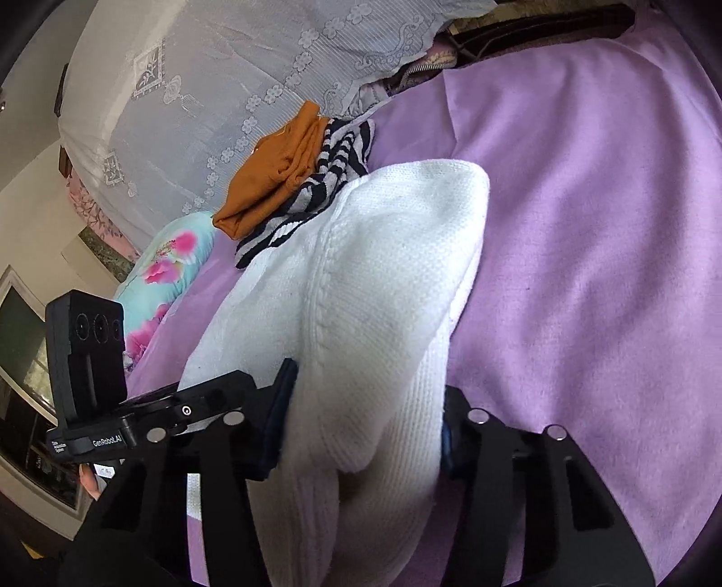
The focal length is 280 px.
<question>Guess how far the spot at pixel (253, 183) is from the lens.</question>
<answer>The spot at pixel (253, 183) sits about 29.2 centimeters away.</answer>
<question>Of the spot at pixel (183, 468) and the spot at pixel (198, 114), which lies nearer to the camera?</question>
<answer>The spot at pixel (183, 468) is nearer the lens.</answer>
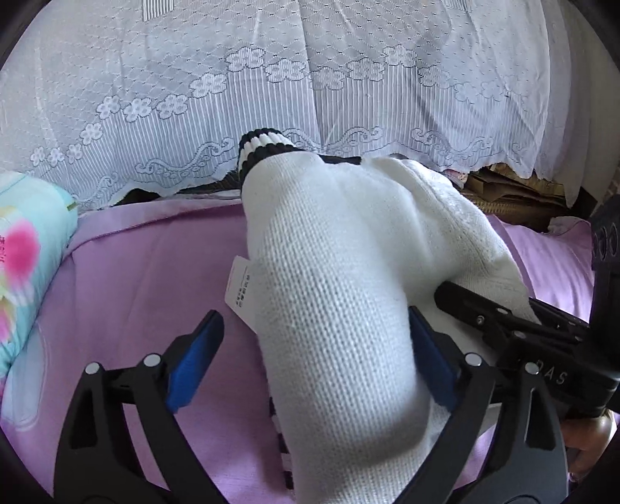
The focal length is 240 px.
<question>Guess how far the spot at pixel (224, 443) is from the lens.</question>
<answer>The spot at pixel (224, 443) sits about 10.6 centimeters away.</answer>
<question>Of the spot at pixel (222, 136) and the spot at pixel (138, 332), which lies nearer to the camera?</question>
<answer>The spot at pixel (138, 332) is nearer the lens.</answer>
